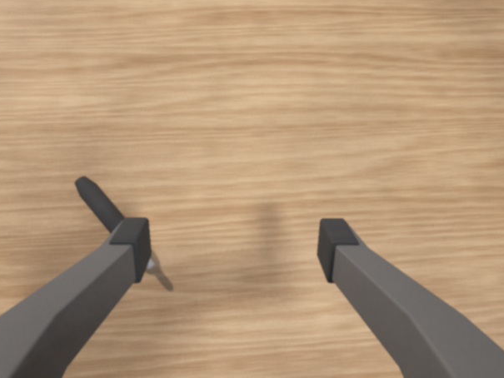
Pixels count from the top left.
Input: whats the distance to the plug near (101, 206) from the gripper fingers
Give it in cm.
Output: About 8.2 cm from the plug near (101, 206).
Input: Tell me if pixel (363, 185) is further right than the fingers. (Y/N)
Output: Y.
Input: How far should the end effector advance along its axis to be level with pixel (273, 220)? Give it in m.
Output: It's 0.055 m.
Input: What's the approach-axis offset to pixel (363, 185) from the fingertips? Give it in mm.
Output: Pixel (363, 185): 69 mm.
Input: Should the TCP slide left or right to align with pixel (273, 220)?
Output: Right, as far as I can tell.
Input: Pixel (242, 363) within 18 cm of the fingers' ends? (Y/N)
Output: Y.
